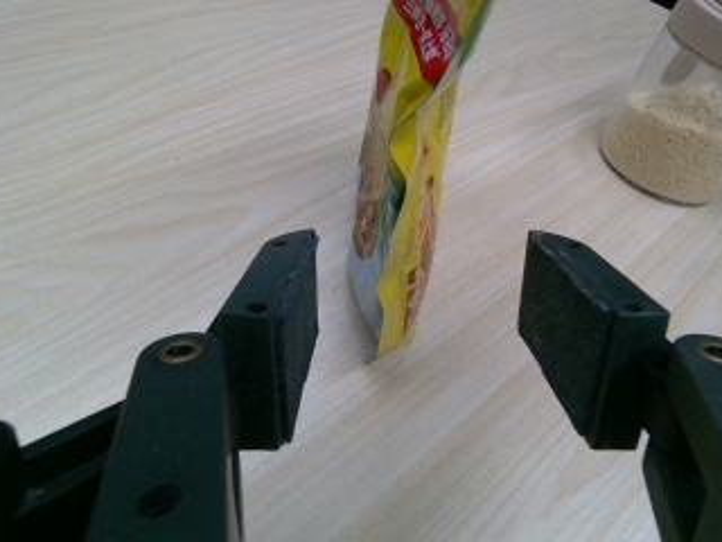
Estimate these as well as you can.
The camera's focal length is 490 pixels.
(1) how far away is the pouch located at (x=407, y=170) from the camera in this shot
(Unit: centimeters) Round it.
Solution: 11
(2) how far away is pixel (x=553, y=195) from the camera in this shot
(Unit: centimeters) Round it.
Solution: 26
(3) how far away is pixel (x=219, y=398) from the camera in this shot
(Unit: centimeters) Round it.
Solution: 6
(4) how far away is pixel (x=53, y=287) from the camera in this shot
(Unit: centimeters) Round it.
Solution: 19
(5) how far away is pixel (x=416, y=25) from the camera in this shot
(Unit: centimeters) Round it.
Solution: 11
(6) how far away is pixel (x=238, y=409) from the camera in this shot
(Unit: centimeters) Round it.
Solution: 8
